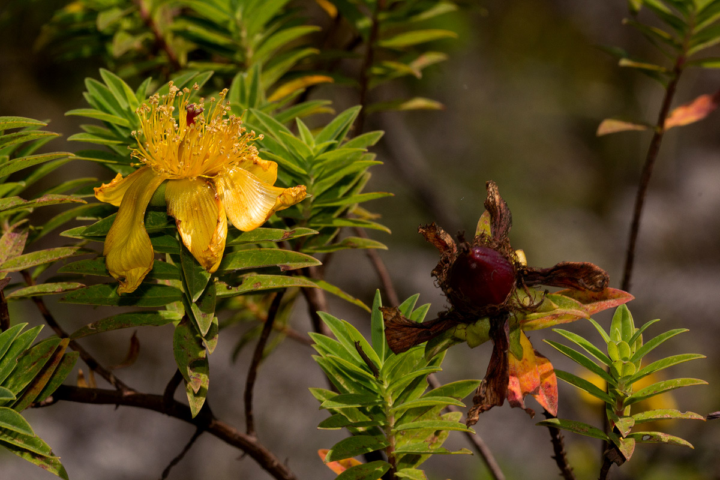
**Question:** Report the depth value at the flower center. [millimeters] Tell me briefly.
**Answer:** Close to 196 mm.

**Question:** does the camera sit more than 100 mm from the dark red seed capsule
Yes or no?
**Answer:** yes

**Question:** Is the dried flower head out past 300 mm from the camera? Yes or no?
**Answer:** no

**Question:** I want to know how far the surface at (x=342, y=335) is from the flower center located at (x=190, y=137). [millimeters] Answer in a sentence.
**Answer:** My estimate is 58 mm.

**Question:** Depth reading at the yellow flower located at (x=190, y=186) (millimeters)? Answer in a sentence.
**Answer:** I'd estimate 190 mm.

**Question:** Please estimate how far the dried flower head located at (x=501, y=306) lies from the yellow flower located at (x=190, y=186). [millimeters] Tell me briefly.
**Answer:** Looks like 73 mm.

